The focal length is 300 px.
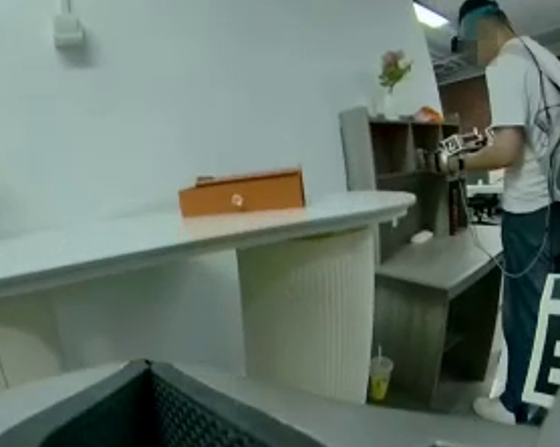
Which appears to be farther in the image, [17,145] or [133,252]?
[17,145]

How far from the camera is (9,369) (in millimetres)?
284

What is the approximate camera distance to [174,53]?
33.39 inches

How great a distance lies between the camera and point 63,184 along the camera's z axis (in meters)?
0.675

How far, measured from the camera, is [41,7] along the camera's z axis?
1.922ft

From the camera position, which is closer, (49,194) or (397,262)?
(49,194)

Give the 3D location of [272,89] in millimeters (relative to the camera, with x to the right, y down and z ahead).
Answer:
(-3, -474, 1071)

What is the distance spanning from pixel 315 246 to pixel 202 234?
8.48 inches

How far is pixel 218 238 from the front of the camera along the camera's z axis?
1.260ft

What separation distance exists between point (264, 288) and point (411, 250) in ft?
3.388

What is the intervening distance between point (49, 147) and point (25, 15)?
1.433 ft

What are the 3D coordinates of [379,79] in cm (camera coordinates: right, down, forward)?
(46.9, -61.4, 135.3)

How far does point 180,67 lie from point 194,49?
0.089m

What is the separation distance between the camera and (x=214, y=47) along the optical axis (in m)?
0.931

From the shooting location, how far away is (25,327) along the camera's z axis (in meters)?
0.325

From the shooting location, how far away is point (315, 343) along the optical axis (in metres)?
0.570

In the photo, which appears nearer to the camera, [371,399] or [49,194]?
[49,194]
